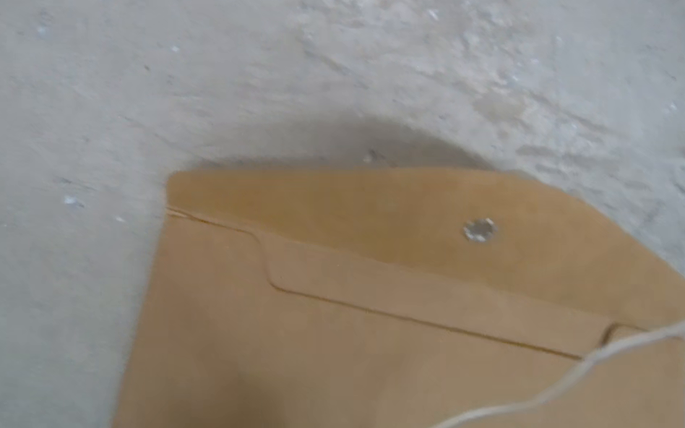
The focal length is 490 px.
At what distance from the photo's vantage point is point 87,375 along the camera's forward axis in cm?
12.4

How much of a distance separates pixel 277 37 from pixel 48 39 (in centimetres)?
7.2

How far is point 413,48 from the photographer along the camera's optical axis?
7.03 inches

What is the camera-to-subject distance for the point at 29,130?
13.6 centimetres

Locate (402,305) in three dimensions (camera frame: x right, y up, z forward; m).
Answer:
(0.018, -0.026, 0.150)

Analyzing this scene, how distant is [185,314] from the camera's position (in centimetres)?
13.3

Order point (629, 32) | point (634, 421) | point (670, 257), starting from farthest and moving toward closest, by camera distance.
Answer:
point (629, 32), point (670, 257), point (634, 421)

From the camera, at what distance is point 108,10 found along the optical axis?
15.2 centimetres

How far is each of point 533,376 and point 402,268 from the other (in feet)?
0.168

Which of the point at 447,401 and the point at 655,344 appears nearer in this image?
the point at 447,401

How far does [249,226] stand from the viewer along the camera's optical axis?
144mm

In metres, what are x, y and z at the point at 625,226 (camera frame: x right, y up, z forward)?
(0.099, -0.005, 0.181)

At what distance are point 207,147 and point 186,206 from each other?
0.064ft

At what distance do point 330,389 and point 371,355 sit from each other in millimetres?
15

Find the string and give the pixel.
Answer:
(592,358)

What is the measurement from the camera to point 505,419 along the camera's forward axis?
0.149 meters

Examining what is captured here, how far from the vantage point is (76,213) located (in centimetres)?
13.4

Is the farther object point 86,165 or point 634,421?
point 634,421
